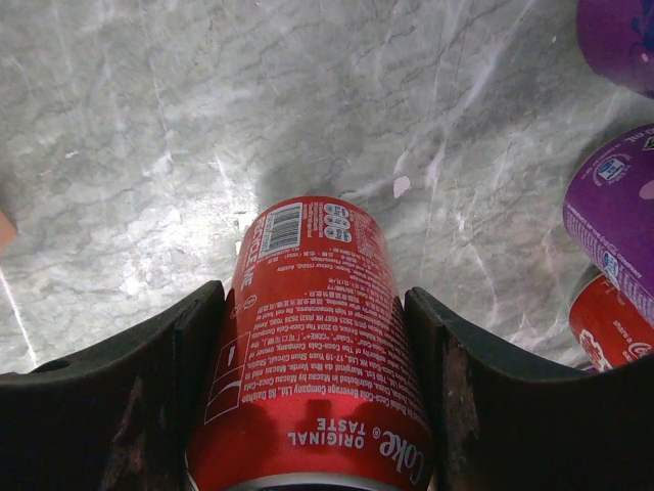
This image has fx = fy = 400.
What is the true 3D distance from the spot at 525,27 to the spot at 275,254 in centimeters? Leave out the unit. 12.5
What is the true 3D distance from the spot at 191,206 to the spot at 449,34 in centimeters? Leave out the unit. 13.3
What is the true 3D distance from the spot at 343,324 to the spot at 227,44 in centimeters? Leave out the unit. 11.5
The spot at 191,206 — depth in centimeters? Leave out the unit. 19.0
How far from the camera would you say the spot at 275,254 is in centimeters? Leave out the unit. 12.7
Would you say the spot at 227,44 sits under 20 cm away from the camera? yes
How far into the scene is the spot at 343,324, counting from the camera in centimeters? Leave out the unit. 10.3
